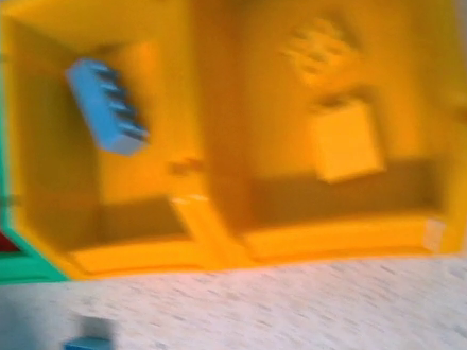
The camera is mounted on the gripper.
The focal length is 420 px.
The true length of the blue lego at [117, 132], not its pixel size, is 70 mm.
